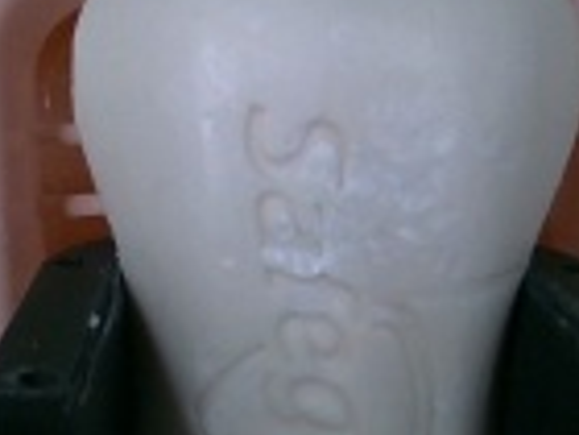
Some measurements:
1. What distance is the surface at (386,246) from the camera at? Reply in plain English.
Somewhere near 0.074 metres.
2. how far is the soap bar seen at (328,258) from the surface at (366,147) in real life
Reply in plain English.
I get 0.009 metres.
3. What is the depth value of the surface at (262,101)? Reply in plain English.
Somewhere near 0.072 metres.
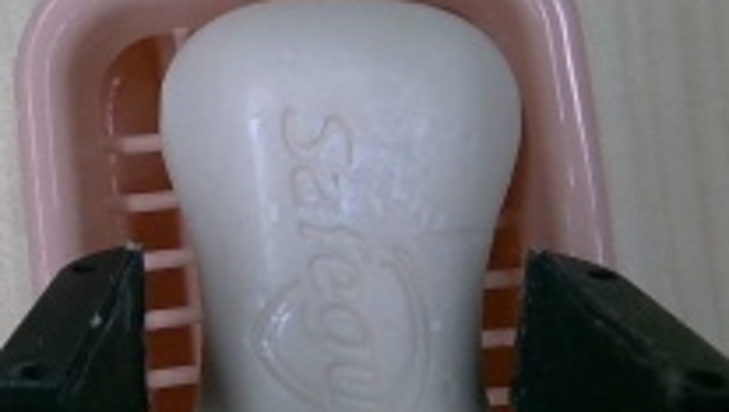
4. What distance is the pink dish seen at (58,51) from the camera at? Reply in plain English.
Somewhere near 0.111 metres.
5. how far is the pink dish seen at (58,51) from the surface at (420,318) in real life
Reply in plain English.
I get 0.066 metres.
6. What is the depth value of the surface at (434,22)? Reply in plain English.
Somewhere near 0.108 metres.
